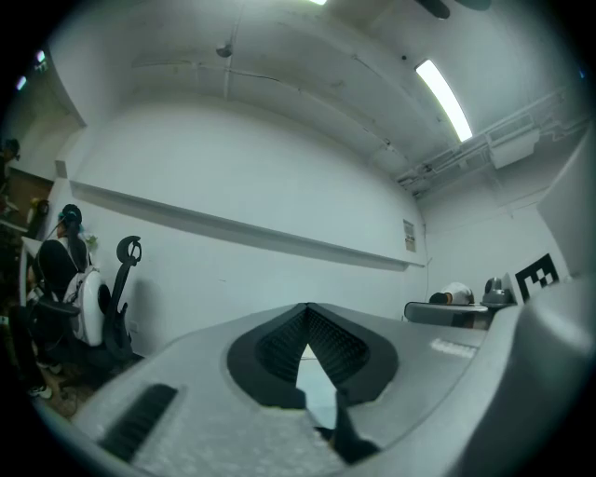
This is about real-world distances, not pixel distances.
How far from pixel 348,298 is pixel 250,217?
approx. 1.4m

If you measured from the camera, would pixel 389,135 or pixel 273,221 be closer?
pixel 273,221

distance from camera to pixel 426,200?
approx. 2.3m

